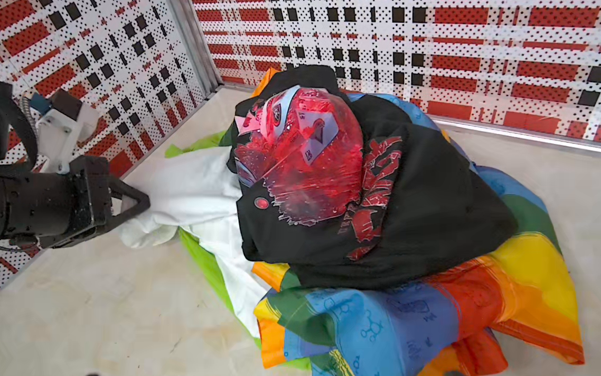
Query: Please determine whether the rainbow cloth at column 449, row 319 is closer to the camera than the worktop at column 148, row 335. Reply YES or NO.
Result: YES
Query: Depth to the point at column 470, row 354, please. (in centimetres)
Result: It's roughly 29.9 cm from the lens.
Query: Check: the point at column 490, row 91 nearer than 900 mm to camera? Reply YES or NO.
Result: YES
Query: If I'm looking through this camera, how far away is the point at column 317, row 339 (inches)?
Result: It's roughly 11.1 in from the lens.
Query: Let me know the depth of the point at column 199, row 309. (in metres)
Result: The depth is 0.425 m.
